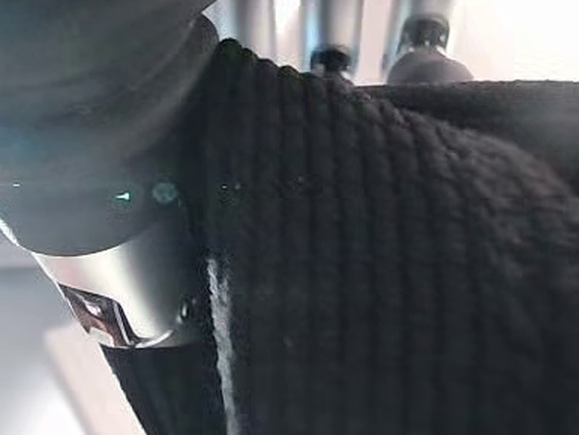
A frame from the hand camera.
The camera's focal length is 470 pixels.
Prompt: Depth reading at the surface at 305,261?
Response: 2.6 inches

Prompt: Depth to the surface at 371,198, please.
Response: 2.8 inches

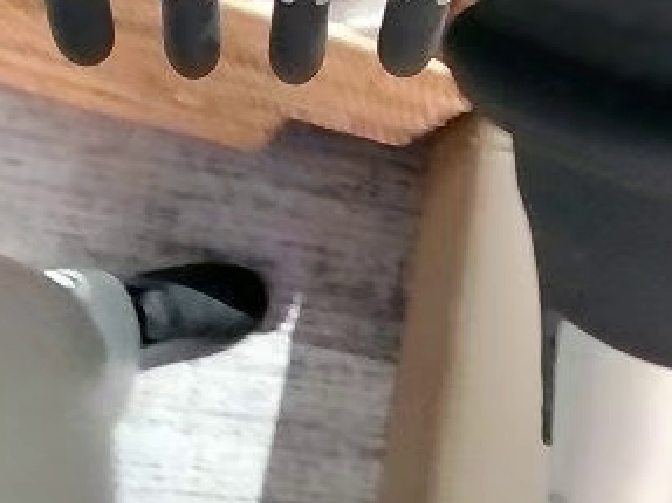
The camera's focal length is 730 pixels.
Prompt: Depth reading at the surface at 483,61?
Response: 2.6 inches

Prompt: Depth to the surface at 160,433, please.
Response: 21.3 inches

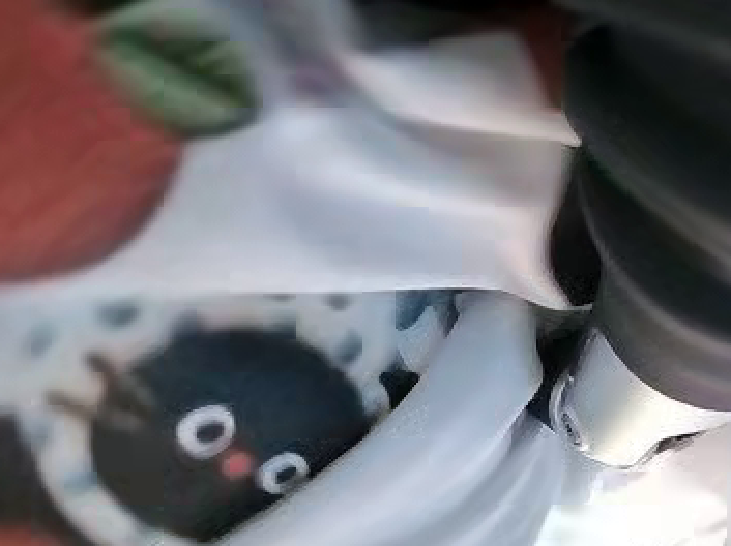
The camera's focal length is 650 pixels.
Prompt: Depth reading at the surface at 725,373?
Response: 2.6 inches

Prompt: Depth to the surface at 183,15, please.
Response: 2.9 inches

